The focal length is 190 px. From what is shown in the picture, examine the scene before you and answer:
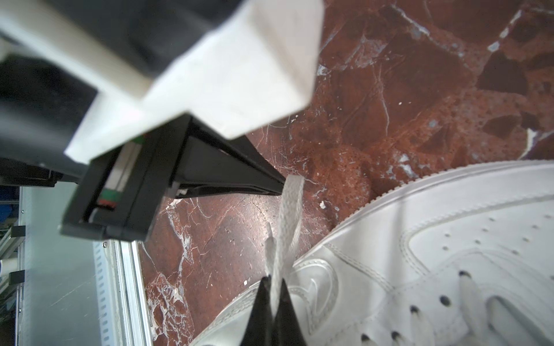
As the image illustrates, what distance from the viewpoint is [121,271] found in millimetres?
317

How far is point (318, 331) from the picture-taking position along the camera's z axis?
0.093 m

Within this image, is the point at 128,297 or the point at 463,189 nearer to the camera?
the point at 463,189

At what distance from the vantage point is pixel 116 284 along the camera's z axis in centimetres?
31.7

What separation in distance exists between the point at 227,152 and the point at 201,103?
72 millimetres

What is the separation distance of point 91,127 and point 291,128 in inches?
6.44

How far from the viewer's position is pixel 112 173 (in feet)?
0.246

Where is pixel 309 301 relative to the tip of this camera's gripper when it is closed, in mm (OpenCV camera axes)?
(23, 14, 12)

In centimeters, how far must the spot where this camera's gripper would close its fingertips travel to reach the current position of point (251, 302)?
4.3

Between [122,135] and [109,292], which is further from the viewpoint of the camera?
[109,292]

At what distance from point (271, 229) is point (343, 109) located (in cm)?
12.7

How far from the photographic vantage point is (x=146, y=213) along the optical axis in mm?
77

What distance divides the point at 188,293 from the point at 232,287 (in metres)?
0.072

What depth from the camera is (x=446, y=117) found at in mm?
144

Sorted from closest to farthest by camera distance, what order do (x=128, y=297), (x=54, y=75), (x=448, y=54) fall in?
(x=54, y=75), (x=448, y=54), (x=128, y=297)

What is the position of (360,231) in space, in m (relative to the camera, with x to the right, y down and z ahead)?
(0.059, 0.035, 0.127)

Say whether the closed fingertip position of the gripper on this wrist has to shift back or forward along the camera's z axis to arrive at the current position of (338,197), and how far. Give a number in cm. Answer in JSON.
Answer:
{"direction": "forward", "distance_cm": 7.9}

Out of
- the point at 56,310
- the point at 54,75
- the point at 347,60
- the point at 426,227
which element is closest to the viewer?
the point at 54,75

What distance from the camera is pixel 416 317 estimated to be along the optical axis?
3.37 inches

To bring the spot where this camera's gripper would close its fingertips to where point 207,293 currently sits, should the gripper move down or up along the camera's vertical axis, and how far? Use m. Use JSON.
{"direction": "down", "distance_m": 0.081}

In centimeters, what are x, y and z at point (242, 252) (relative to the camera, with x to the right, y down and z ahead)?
(-3.0, 8.0, 21.4)

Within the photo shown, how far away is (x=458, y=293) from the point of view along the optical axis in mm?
83

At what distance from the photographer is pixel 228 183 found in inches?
4.09

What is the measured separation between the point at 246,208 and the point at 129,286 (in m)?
0.246

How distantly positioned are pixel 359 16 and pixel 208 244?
0.275 metres

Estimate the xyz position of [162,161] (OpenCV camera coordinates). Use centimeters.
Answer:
(-4.6, -0.5, 8.3)

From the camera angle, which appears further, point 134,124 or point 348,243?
point 348,243
